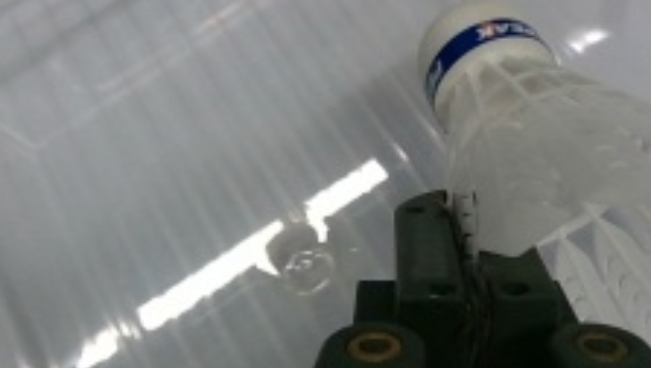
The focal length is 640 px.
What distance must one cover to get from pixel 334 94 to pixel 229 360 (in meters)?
0.076

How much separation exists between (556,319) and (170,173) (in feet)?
0.409

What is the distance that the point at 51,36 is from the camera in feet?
0.657

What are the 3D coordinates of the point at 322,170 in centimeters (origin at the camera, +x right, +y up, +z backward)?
(0.0, 0.3, -17.1)

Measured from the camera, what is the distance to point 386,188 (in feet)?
0.544

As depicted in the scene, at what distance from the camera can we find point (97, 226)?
17.9 cm

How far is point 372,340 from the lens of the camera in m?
0.076

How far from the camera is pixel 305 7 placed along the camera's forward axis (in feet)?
0.611

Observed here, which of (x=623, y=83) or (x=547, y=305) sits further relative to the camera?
(x=623, y=83)

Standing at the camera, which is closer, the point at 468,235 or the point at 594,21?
the point at 468,235

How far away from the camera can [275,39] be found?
18.5cm

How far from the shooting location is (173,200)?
0.177 meters

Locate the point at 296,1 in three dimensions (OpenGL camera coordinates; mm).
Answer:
(-8, 52, -187)

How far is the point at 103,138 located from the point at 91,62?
0.080 feet

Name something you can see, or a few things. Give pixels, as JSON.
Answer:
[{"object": "clear plastic tray", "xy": [65, 167]}]

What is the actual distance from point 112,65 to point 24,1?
3.8 centimetres

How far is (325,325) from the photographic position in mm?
158

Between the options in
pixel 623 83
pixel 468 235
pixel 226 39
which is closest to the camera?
pixel 468 235
